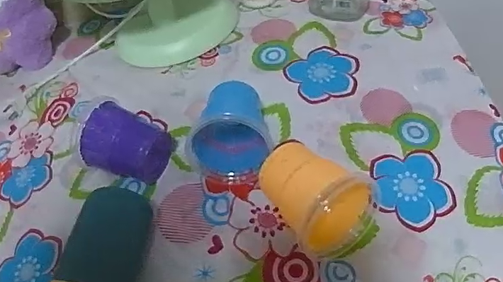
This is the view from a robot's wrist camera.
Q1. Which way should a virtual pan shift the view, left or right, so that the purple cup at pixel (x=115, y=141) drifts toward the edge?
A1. right

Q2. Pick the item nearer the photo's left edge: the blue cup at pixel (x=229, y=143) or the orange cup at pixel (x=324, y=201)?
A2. the blue cup

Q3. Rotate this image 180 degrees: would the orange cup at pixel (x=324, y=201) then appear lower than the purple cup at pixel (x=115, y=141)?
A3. no

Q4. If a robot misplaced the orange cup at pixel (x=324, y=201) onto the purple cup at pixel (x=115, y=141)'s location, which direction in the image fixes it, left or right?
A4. right

